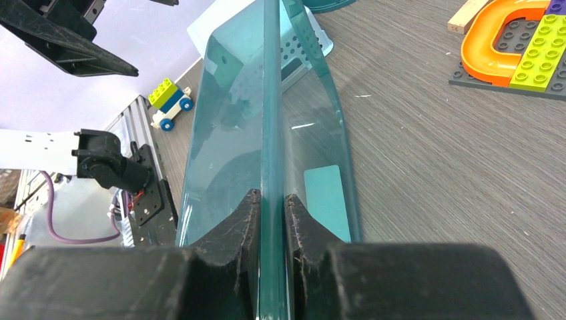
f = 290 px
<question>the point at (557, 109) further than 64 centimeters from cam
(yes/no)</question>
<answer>No</answer>
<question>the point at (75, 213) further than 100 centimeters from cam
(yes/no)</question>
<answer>No</answer>
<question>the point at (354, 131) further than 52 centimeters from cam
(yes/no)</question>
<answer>No</answer>
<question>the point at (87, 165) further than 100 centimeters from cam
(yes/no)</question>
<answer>No</answer>
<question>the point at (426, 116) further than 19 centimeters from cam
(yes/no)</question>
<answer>Yes</answer>
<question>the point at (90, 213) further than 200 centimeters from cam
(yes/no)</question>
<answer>No</answer>
